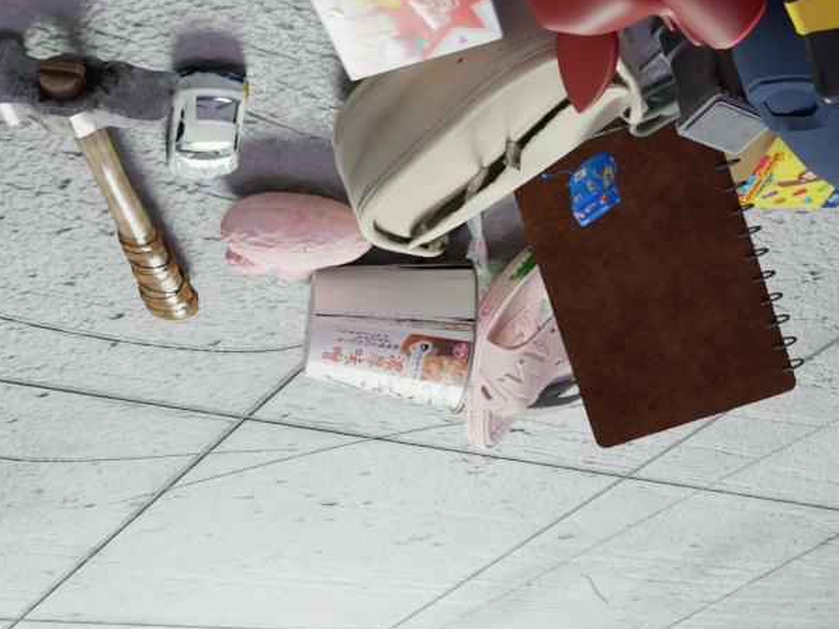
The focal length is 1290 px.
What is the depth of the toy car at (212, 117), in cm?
84.1
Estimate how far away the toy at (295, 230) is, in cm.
94.7
